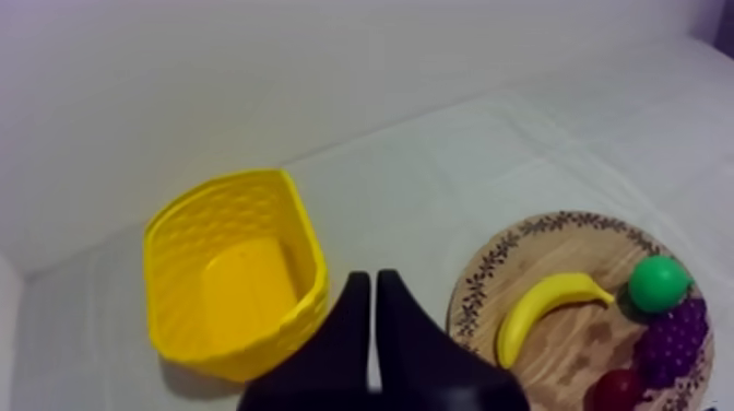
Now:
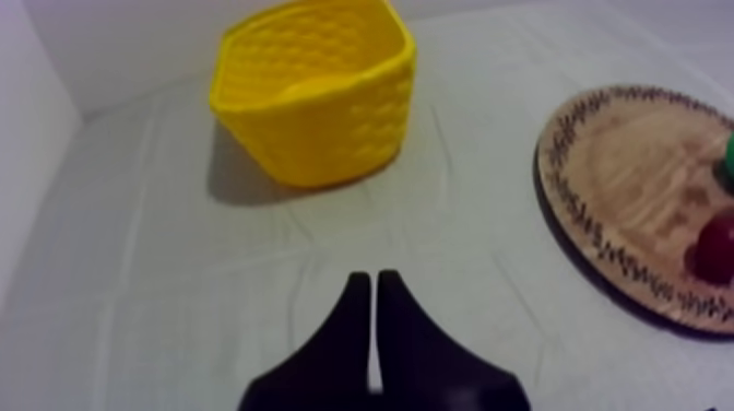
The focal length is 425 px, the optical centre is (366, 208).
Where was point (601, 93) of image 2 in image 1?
[509, 235]
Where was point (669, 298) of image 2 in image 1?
out of view
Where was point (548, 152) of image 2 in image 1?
[459, 324]
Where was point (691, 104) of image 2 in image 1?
[600, 224]
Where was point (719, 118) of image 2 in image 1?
[627, 233]
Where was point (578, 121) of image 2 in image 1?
[487, 279]
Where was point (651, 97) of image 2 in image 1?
[560, 225]
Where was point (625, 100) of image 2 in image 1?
[533, 235]
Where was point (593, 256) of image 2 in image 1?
out of view
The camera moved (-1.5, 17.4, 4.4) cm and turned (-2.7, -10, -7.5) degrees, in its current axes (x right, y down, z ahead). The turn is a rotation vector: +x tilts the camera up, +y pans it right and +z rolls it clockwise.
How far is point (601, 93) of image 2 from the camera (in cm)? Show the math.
Match in image 1: (509, 235)
Lens distortion: too large to triangulate
Estimated depth ≈ 43.3 cm
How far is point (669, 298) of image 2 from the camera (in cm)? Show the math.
Match in image 1: out of view, so can't triangulate
Estimated depth ≈ 25.4 cm
